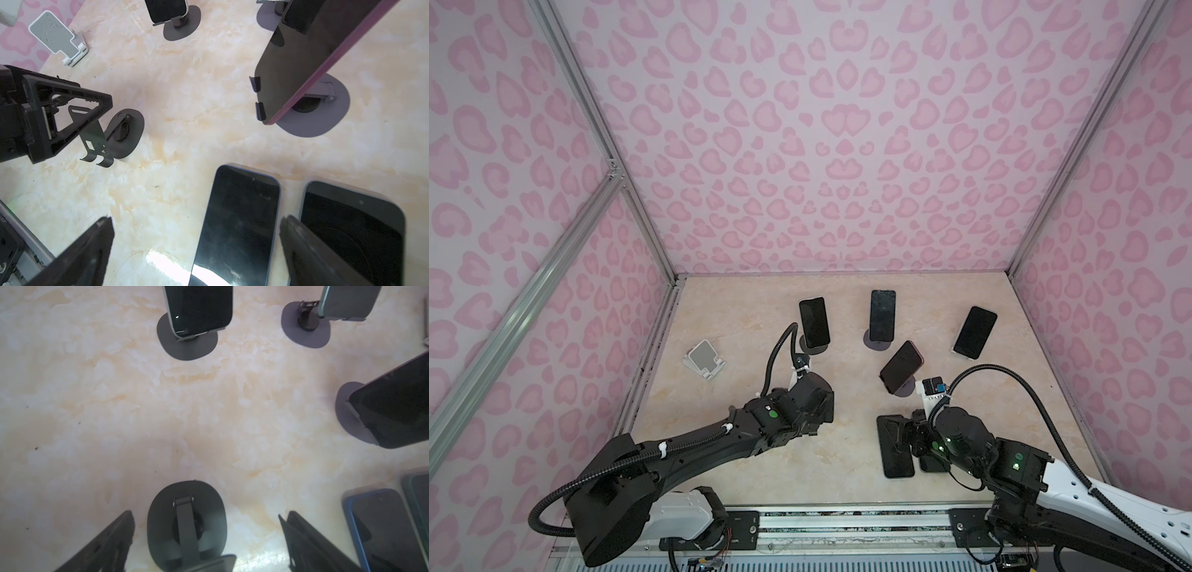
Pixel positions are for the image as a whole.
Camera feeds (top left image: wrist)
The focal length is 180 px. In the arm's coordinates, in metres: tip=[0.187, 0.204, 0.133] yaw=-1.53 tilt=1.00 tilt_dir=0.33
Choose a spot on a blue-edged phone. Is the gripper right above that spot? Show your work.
Blue-edged phone: at (238, 221)
Going straight down, the gripper lands at: (238, 224)
Offset right in the picture ≈ 0.000 m
Offset up in the picture ≈ 0.003 m
Picture right, in the arm's axes = (cos(yaw), sin(yaw)) = (cos(-1.53), sin(-1.53)) = (0.041, -0.999)
Picture up, in the arm's axes = (-sin(yaw), cos(yaw)) = (0.999, 0.041)
Move = offset right × picture right + offset up × picture up = 0.000 × (0.041, -0.999) + 0.003 × (0.999, 0.041) = (0.003, 0.000) m
New position = tip + move = (0.187, 0.204) + (0.003, 0.000) = (0.190, 0.204) m
Distance to move = √(0.003² + 0.000²) = 0.003 m
Lined up (within 0.02 m)? 0.003 < 0.02, so yes
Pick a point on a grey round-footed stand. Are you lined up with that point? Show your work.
Grey round-footed stand: at (333, 119)
Going straight down, the gripper lands at: (238, 224)
Offset right in the picture ≈ 0.113 m
Offset up in the picture ≈ 0.096 m
Picture right, in the arm's axes = (cos(yaw), sin(yaw)) = (cos(-1.53), sin(-1.53)) = (0.041, -0.999)
Picture up, in the arm's axes = (-sin(yaw), cos(yaw)) = (0.999, 0.041)
Move = offset right × picture right + offset up × picture up = 0.113 × (0.041, -0.999) + 0.096 × (0.999, 0.041) = (0.101, -0.109) m
New position = tip + move = (0.187, 0.204) + (0.101, -0.109) = (0.288, 0.095) m
Distance to move = √(0.101² + (-0.109)²) = 0.149 m
Lined up (within 0.02 m)? 0.149 ≥ 0.02, so no
